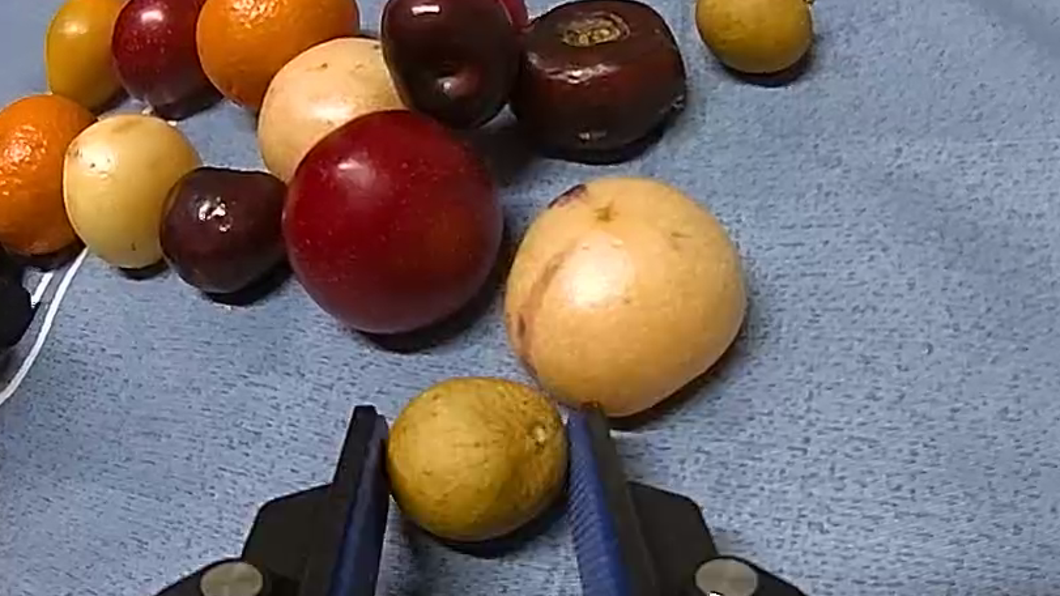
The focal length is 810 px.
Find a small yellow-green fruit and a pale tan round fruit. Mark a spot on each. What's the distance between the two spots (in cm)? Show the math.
Small yellow-green fruit: pixel (477, 455), depth ≈ 11.0 cm
Pale tan round fruit: pixel (622, 293), depth ≈ 12.0 cm
Difference across the image ≈ 3.1 cm
Depth difference = 12.0 − 11.0 = 1.0 cm
Straight-line distance = √(difference across the image² + depth difference²) = √(3.1² + 1.0²) = 3.3 cm
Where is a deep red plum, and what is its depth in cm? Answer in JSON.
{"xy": [394, 222], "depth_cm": 13.7}
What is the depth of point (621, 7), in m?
0.18
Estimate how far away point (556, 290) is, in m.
0.12
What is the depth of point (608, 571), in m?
0.08
